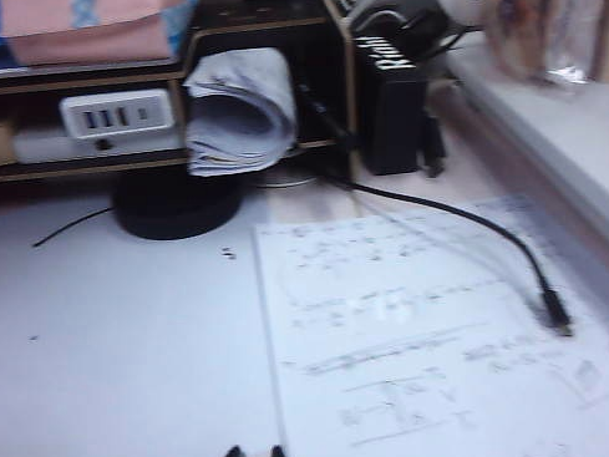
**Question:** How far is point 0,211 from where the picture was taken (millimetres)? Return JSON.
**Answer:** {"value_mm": 473}

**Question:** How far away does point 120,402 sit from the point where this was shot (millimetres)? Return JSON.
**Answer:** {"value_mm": 290}

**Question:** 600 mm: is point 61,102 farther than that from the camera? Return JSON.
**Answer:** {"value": false}

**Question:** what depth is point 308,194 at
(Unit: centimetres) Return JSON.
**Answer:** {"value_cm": 46.1}

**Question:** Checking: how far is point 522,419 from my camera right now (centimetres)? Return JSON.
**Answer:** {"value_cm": 26.4}

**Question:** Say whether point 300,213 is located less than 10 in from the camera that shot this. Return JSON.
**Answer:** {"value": false}

